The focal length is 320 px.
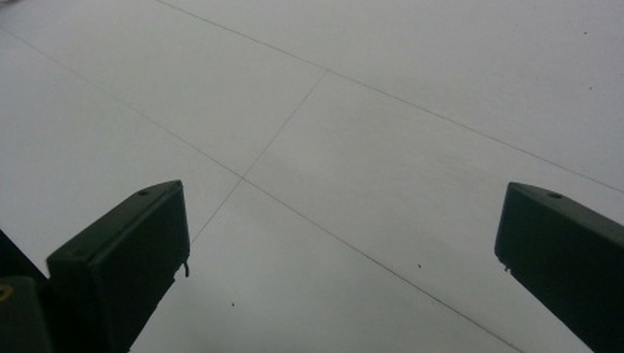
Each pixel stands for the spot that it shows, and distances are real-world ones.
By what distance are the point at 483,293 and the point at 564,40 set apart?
16.6 cm

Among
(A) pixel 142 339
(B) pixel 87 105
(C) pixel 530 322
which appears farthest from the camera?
(B) pixel 87 105

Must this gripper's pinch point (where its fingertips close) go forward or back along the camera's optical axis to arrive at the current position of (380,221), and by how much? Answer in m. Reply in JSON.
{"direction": "forward", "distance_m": 0.056}

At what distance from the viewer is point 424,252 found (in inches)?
6.24

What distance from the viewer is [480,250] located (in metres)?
0.155

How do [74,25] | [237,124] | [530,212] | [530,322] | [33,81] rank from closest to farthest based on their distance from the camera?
[530,212] → [530,322] → [237,124] → [33,81] → [74,25]

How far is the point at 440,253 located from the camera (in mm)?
157

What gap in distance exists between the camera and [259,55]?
0.231 metres

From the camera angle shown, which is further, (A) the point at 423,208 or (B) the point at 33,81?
(B) the point at 33,81

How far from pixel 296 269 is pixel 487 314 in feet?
0.299

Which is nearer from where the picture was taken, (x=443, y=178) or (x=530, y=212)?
(x=530, y=212)

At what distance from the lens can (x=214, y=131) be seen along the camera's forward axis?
0.686ft

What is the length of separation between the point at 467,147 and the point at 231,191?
13.7 cm

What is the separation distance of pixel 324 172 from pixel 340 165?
0.41 inches

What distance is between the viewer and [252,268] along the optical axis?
0.553 feet

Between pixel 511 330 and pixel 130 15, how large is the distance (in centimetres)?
34.6

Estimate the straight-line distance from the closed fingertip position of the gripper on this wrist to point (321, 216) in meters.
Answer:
0.064

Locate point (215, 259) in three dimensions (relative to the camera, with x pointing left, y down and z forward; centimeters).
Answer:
(5.2, 4.5, 17.4)

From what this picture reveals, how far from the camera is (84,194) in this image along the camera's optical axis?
0.672 ft

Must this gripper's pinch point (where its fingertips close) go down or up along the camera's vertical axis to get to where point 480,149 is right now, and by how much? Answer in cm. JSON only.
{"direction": "up", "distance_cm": 2.1}

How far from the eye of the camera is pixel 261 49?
0.233 metres

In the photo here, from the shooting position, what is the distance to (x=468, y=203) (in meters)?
0.165

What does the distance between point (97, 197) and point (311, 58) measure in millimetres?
168

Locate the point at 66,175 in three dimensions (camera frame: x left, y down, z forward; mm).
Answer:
(164, 0, 213)

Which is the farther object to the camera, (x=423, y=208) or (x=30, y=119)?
(x=30, y=119)

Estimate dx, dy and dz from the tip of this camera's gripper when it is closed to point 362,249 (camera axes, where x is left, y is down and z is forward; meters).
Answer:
(-0.017, 0.031, 0.052)

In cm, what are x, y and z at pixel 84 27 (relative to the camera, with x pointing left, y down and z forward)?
(19.8, -13.0, 27.7)
